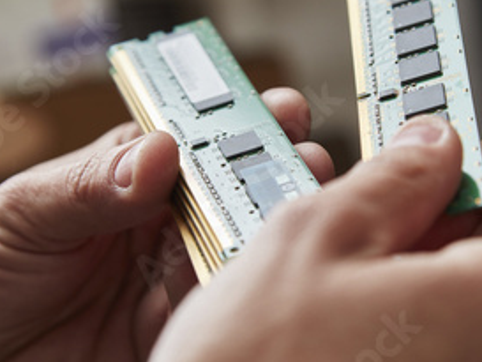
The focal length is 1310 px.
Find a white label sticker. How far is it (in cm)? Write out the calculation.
Location: (193, 69)
Edges: (170, 37), (214, 99)
Span in pixels = sqrt((214 - 170)^2 + (99 - 37)^2) = 76 px
Physical span: about 2.4 cm
Distance from the camera = focal length * physical span / span in pixels = 1310 * 2.4 / 76 = 41.4 cm
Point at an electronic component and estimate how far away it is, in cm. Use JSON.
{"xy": [412, 57], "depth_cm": 37.4}
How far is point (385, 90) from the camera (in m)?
0.370
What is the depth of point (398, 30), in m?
0.381
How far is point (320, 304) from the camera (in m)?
0.285
